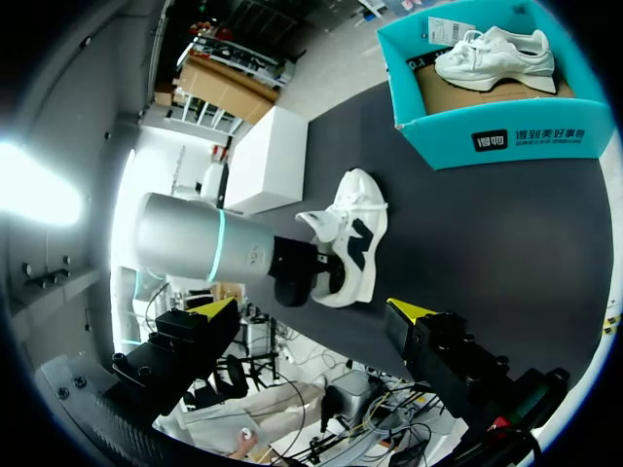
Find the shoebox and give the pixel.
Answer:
(506, 146)

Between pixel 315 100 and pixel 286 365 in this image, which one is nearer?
pixel 286 365

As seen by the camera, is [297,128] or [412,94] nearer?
[412,94]

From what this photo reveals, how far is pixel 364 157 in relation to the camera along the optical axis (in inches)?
18.26

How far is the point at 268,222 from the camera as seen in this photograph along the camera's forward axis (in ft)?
2.59

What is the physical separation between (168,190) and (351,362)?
15.125 feet

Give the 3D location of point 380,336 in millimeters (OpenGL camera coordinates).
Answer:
(140, -221, -367)

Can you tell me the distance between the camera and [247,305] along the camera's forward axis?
226.5 cm

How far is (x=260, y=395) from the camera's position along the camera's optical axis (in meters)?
0.98

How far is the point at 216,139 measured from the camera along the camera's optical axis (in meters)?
4.43

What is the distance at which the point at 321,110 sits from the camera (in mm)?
1937

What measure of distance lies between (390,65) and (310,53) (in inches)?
131.61

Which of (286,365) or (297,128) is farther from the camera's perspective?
(286,365)

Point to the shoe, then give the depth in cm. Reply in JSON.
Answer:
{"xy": [358, 233], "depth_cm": 38.1}

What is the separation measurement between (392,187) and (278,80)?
340.9 centimetres

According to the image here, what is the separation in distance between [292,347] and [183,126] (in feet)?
16.69

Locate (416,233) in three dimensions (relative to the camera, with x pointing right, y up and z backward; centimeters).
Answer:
(19.2, -0.9, -34.7)

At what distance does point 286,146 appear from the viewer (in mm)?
601

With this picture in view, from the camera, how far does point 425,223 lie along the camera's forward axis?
13.15 inches
